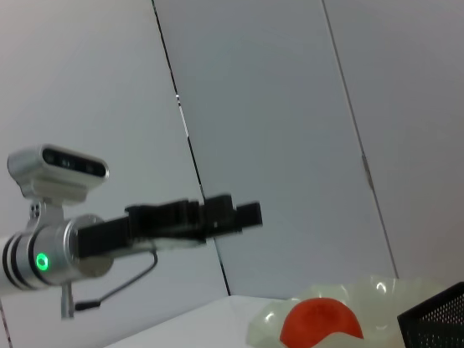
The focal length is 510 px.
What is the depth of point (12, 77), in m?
0.88
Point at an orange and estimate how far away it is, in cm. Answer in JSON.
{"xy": [321, 324], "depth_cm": 52.5}
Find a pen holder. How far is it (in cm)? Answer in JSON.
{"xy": [439, 337], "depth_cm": 31.0}
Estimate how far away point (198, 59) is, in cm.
92.8
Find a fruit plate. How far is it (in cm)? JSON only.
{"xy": [363, 290], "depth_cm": 64.3}
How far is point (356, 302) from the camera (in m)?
0.64
